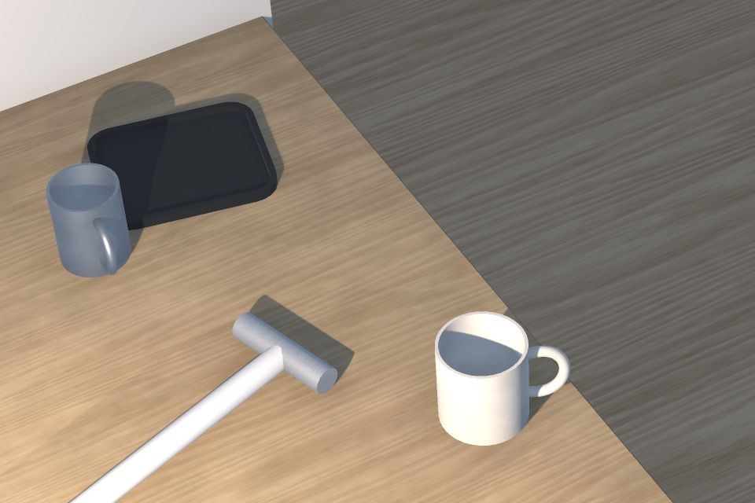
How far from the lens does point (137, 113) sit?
2.299 metres

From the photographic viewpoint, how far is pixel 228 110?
7.507ft

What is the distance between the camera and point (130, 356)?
2042 mm

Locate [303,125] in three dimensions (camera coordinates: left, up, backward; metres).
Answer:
(0.076, 0.130, -2.270)

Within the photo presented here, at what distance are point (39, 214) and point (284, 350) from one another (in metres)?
0.341

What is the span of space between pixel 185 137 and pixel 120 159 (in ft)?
0.231

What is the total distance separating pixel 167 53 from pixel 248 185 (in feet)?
0.800

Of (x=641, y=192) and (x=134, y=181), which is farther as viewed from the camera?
(x=641, y=192)

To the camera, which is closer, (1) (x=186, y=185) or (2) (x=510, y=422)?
(2) (x=510, y=422)

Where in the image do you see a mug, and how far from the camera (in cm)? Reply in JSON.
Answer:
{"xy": [491, 396], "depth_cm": 189.5}

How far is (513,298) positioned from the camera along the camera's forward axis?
3247 millimetres

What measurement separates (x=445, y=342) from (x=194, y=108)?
1.591ft

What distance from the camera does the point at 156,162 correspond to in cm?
223.6

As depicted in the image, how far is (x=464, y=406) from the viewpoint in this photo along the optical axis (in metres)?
1.908

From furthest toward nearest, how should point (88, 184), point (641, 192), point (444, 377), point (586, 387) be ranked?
point (641, 192), point (586, 387), point (88, 184), point (444, 377)

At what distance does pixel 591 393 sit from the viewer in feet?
10.173

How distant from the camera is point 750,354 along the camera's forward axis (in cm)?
313.8

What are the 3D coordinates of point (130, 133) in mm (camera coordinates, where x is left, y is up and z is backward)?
(255, 122, -2272)
